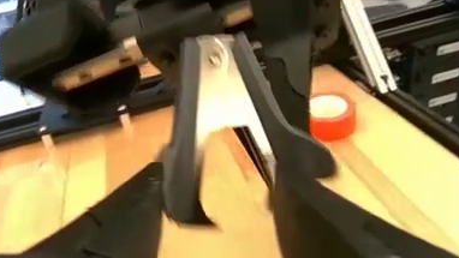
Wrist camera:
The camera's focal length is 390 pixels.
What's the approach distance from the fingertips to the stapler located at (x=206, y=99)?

Around 30 millimeters.

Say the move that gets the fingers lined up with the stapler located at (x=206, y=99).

Left by 1 millimeter and up by 14 millimeters.

